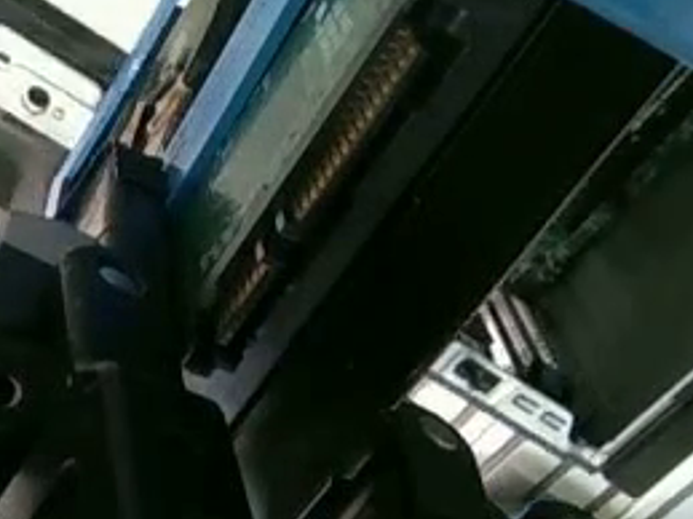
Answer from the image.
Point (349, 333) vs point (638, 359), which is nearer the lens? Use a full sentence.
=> Out of point (349, 333) and point (638, 359), closest to the camera is point (349, 333).
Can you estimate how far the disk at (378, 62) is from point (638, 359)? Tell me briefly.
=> Straight-line distance, point (638, 359) to the disk at (378, 62): 0.406 m.
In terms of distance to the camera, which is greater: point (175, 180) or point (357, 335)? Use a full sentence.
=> Of point (175, 180) and point (357, 335), the more remote from the camera is point (175, 180).
